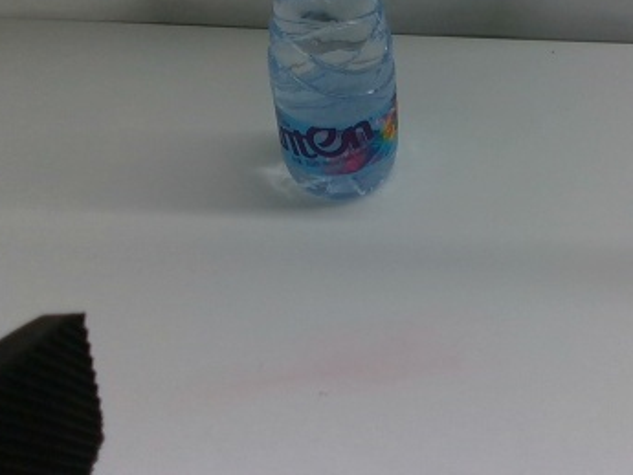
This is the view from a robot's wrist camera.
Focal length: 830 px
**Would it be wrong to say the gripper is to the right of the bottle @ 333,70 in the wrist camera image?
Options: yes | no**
no

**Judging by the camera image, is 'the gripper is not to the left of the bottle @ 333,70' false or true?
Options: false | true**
true

